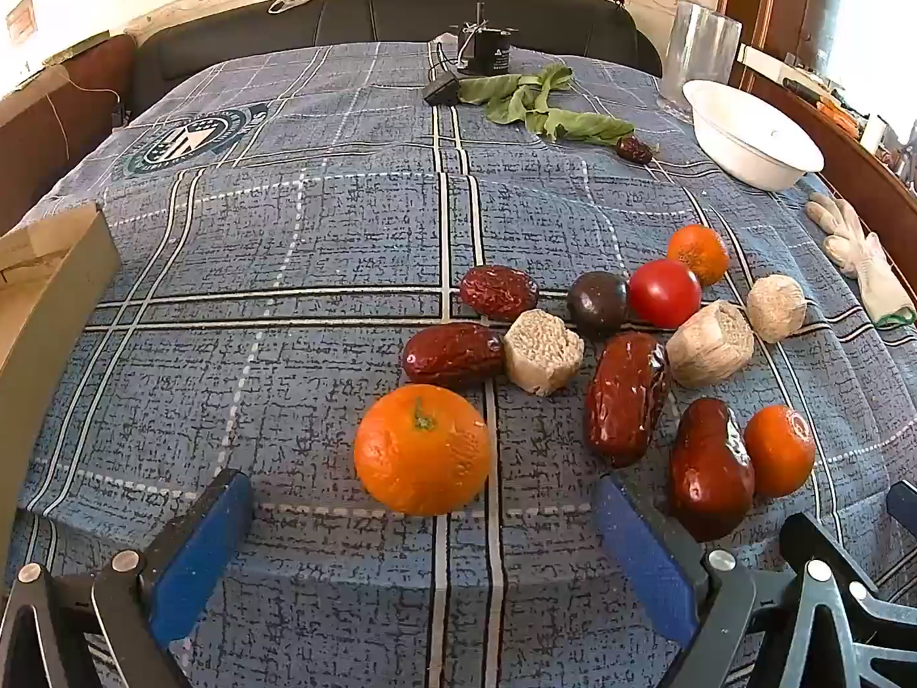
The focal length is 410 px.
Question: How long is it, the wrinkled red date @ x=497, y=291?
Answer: 0.029 metres.

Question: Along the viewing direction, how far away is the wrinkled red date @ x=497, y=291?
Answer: 0.143 metres.

